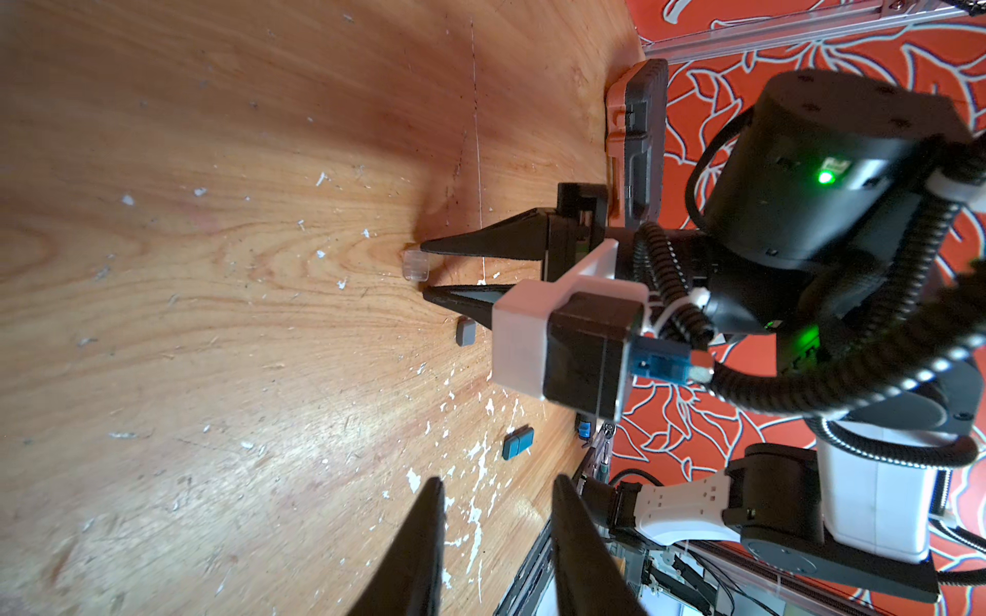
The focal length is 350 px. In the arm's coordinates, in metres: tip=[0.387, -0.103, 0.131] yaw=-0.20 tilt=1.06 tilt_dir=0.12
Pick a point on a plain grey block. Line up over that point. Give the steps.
Plain grey block: pixel (463, 337)
Spot straight below the gripper: (281, 397)
Offset right in the picture ≈ 0.124 m
Offset up in the picture ≈ -0.006 m (as if seen from straight overhead; perspective puts the point's pixel above the landing spot)
Picture right, in the arm's axes = (cos(yaw), sin(yaw)) = (cos(-0.20), sin(-0.20)) = (0.980, -0.199)
Picture up, in the arm's axes = (-sin(yaw), cos(yaw)) = (0.199, 0.980)
Move = offset right * picture right + offset up * picture up = 0.124 * (0.980, -0.199) + (-0.006) * (0.199, 0.980) = (0.120, -0.031) m
Goal = tip + move = (0.387, -0.103) + (0.120, -0.031) = (0.507, -0.134) m
Length of the move = sqrt(0.120^2 + (-0.031)^2) = 0.124 m
Already lined up (within 0.02 m)? 0.124 >= 0.02, so no
